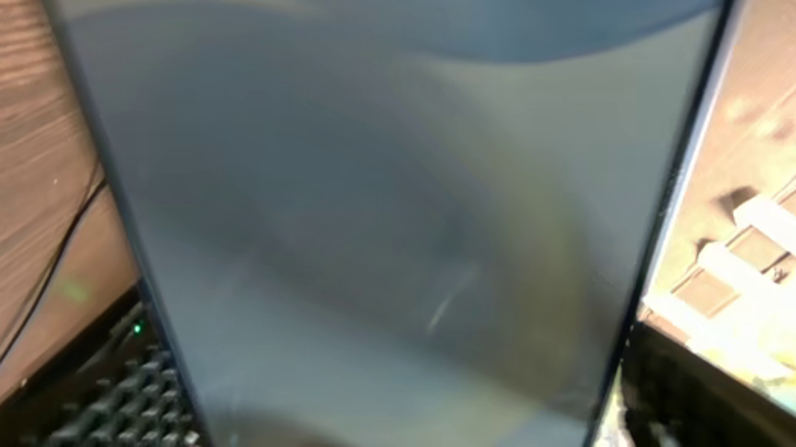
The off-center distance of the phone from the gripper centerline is 0.004 m to the right.
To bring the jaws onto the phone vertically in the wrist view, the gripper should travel 0.020 m up.
